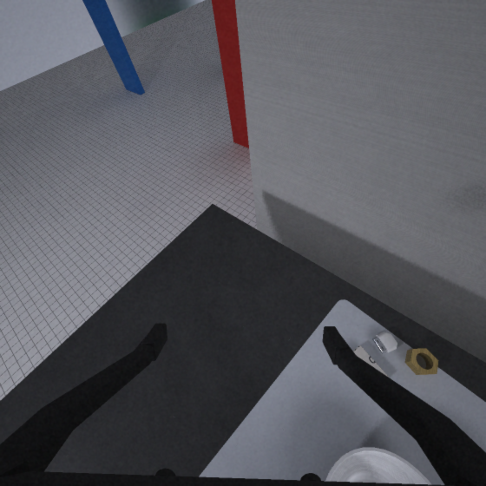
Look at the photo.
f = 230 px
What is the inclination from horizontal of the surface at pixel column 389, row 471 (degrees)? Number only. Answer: 45
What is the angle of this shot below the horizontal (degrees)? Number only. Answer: 57
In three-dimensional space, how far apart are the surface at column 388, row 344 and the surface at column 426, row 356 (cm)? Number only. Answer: 4.9
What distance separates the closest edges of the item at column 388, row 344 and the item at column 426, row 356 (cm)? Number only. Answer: 1.6
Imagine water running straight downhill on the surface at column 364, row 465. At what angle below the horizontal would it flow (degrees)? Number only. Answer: 41
